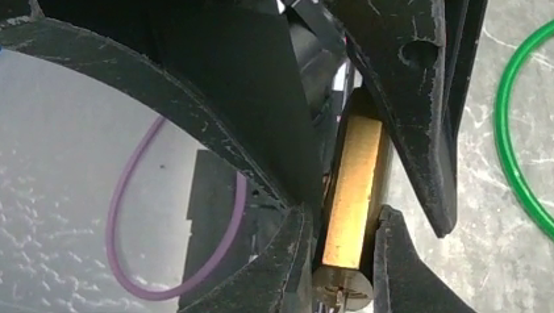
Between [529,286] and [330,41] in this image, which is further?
[529,286]

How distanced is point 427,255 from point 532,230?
9.4cm

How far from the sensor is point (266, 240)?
19.86 inches

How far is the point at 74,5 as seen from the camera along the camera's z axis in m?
0.11

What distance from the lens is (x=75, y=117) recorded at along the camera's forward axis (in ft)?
1.90

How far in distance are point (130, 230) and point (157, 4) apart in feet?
1.42

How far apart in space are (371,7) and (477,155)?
1.423 ft

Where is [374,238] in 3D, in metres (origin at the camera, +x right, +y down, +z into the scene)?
(0.022, 0.018, 0.127)

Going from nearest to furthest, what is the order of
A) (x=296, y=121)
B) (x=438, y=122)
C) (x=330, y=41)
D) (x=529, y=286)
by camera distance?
(x=438, y=122) < (x=296, y=121) < (x=330, y=41) < (x=529, y=286)

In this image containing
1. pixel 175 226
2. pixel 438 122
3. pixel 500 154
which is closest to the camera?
pixel 438 122

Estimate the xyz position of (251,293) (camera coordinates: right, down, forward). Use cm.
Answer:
(-0.3, 2.1, 9.0)

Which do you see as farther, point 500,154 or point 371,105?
point 500,154

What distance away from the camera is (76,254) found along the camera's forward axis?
1.750 feet

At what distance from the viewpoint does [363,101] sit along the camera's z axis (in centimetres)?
13.4

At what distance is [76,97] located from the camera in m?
0.58

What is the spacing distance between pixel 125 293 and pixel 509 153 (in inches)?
13.98

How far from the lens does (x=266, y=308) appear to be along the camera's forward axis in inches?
3.31

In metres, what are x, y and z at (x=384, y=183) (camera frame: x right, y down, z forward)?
(0.026, 0.006, 0.136)

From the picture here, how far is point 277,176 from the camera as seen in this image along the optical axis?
159 millimetres

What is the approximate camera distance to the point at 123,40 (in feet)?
0.38

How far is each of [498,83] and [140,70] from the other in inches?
17.99
